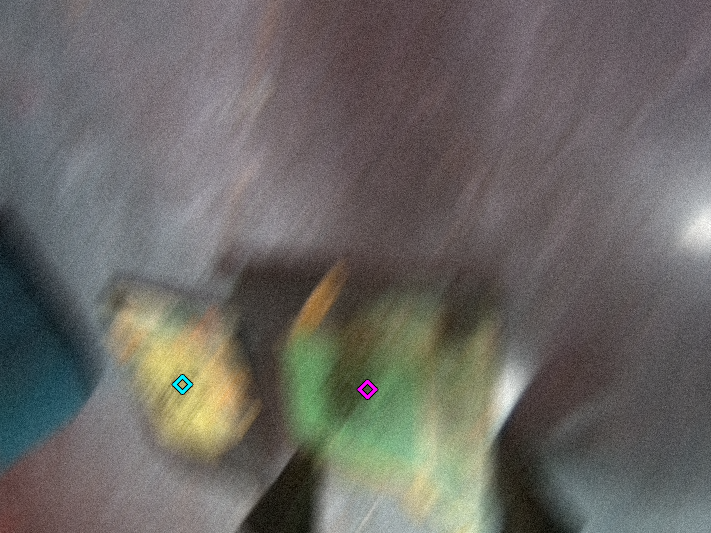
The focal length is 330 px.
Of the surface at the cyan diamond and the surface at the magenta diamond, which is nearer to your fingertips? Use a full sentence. Comparing distances from the fingertips to the surface at the cyan diamond and to the surface at the magenta diamond, the shorter one belongs to the surface at the magenta diamond.
